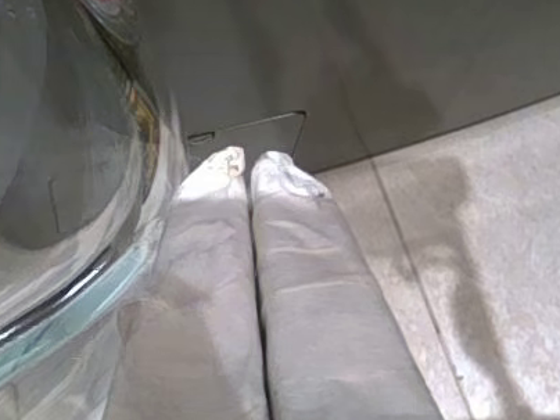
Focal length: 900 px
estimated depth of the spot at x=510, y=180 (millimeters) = 833
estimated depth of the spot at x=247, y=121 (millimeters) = 648
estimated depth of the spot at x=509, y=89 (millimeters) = 779
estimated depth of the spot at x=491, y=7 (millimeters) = 618
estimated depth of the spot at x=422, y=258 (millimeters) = 798
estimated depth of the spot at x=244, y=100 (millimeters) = 619
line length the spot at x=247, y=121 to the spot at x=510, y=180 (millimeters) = 294
